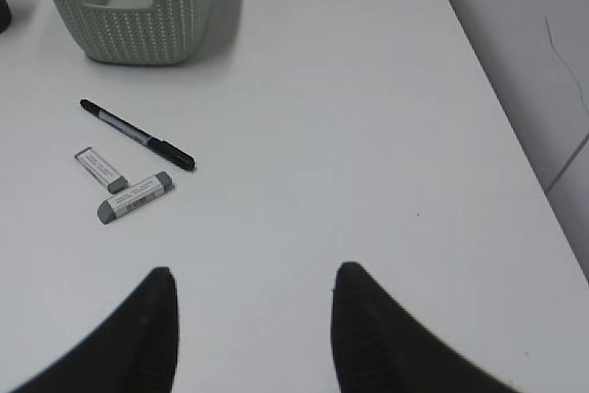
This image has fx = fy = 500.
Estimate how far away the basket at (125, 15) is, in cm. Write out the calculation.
Real size ~ 13.7 cm
Opposite edges: (61, 16), (207, 16)
Size in pixels = 207 - 61 = 146 px
Depth = focal length * real size / size in pixels = 500 * 13.7 / 146 = 46.9 cm
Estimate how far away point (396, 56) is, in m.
0.54
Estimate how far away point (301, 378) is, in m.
0.33
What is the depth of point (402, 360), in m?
0.08
